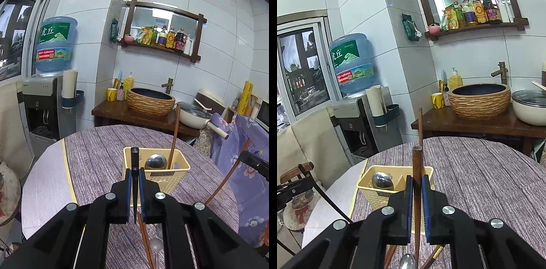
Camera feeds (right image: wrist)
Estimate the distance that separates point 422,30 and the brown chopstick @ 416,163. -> Roughly 123.1 cm
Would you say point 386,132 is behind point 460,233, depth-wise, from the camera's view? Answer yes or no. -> Yes
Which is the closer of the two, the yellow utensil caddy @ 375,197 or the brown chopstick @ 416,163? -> The brown chopstick
